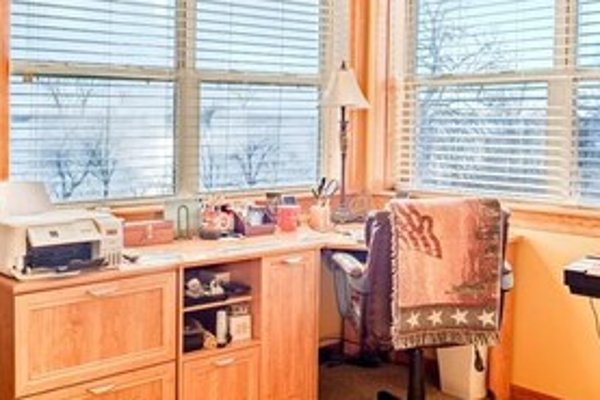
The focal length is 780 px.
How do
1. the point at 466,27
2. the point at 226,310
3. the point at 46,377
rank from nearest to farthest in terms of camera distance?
1. the point at 46,377
2. the point at 226,310
3. the point at 466,27

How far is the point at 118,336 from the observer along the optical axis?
2778 millimetres

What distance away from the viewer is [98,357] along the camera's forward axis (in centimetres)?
273

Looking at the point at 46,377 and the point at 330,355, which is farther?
the point at 330,355

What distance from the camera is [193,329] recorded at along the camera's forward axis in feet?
10.2

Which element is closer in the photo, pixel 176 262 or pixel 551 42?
pixel 176 262

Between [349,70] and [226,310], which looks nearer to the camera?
[226,310]

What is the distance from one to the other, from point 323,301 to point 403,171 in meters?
0.83

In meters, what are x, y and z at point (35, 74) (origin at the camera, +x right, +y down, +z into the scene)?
(-1.07, -0.51, 3.09)

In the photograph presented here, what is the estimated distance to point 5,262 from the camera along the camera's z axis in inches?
102

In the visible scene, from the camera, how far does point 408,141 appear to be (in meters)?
4.27

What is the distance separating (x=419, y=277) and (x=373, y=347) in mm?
1400

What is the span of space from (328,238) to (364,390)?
2.72 feet

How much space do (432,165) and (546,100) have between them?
2.43 ft

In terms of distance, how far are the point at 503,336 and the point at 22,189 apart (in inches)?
88.0

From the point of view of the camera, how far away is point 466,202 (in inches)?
117

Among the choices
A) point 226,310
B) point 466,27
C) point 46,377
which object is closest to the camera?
point 46,377

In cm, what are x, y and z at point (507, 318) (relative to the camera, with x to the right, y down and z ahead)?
(96, 55, 370)

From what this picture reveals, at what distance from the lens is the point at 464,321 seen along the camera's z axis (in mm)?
3031

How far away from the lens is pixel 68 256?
269cm

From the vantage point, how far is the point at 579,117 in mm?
3544

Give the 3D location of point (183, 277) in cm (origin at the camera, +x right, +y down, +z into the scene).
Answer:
(-45, 29, 298)

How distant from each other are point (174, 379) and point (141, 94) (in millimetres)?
1280
